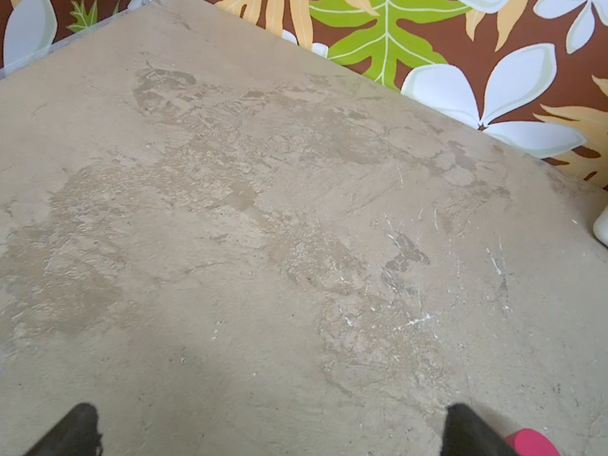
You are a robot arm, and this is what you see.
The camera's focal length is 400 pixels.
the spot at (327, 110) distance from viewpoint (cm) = 42.6
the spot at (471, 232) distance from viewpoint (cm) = 37.6
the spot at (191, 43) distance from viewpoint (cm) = 42.1
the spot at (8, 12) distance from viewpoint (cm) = 34.0
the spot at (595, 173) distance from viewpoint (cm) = 54.6
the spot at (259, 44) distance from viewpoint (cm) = 47.2
